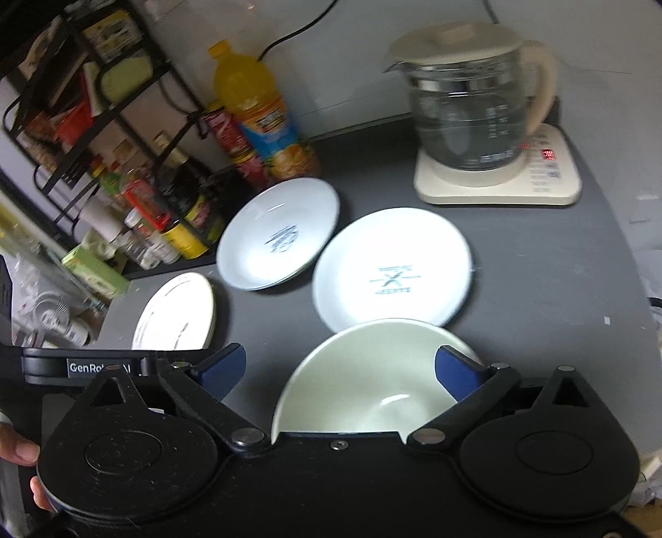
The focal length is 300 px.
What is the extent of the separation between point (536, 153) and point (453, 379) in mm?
378

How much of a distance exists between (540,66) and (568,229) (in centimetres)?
20.7

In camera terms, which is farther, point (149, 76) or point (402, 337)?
point (149, 76)

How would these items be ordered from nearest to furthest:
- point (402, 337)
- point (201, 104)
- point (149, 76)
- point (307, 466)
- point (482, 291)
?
1. point (307, 466)
2. point (402, 337)
3. point (482, 291)
4. point (149, 76)
5. point (201, 104)

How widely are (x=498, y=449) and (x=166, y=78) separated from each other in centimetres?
60.2

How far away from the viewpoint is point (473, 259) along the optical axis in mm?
327

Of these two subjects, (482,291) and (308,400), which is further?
(482,291)

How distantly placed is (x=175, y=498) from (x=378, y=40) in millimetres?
493

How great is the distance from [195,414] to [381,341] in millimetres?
183

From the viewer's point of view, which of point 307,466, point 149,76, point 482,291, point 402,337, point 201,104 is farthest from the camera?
point 201,104

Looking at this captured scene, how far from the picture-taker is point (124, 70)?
11.53 inches

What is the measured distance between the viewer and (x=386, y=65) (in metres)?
0.385

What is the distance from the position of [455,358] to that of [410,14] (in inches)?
17.22

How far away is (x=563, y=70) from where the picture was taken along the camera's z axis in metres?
0.306

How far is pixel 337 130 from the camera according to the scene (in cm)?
50.5

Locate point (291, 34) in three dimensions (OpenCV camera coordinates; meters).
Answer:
(-0.064, -0.339, 0.343)

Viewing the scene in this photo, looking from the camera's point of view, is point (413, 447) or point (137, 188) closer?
point (413, 447)

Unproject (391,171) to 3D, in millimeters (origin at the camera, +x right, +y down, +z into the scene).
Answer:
(86, -154, 458)

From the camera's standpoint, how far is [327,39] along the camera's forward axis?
0.359 m

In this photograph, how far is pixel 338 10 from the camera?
314 mm

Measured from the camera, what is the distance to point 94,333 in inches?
46.42

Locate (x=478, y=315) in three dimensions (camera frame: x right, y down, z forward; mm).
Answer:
(146, 46, 293)

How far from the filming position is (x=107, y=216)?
0.516 m
